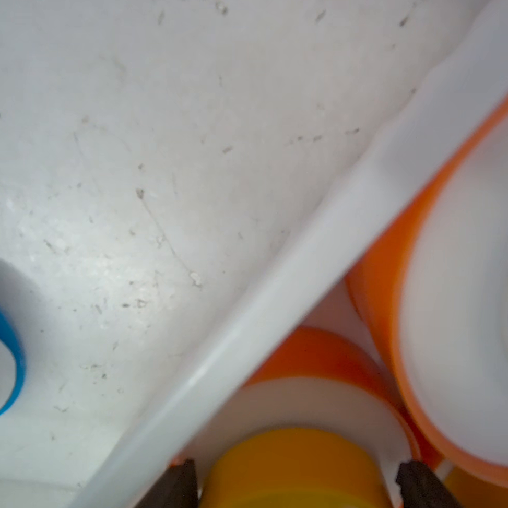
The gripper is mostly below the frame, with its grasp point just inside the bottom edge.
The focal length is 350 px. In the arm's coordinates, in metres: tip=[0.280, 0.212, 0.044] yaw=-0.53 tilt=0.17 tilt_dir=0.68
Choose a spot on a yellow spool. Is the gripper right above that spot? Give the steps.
Yellow spool: at (262, 505)
Going straight down, the gripper lands at: (295, 482)
Offset right in the image ≈ -0.008 m
Offset up in the image ≈ 0.012 m (measured parallel to the ground, though from here the point appears below the landing spot)
Image right, in the arm's axes = (cos(yaw), sin(yaw)) = (cos(-0.53), sin(-0.53)) = (0.863, -0.506)
Image up, in the arm's axes = (-sin(yaw), cos(yaw)) = (0.506, 0.863)
Move = offset right * image right + offset up * image up = -0.008 * (0.863, -0.506) + 0.012 * (0.506, 0.863) = (-0.001, 0.014) m
Goal = tip + move = (0.280, 0.212) + (-0.001, 0.014) = (0.279, 0.226) m
Distance to move = sqrt((-0.001)^2 + 0.014^2) = 0.014 m
Lined up (within 0.02 m)? 0.014 < 0.02, so yes
